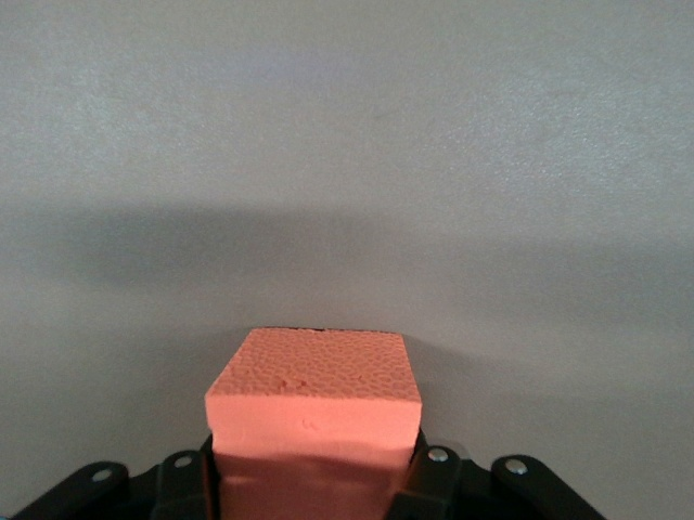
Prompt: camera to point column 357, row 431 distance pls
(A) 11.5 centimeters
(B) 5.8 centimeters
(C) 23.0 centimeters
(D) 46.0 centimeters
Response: (A) 11.5 centimeters

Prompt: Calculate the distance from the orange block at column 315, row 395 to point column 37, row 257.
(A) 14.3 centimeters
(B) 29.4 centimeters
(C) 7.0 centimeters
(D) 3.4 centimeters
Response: (A) 14.3 centimeters

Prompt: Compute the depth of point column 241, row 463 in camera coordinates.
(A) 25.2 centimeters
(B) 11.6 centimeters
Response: (B) 11.6 centimeters

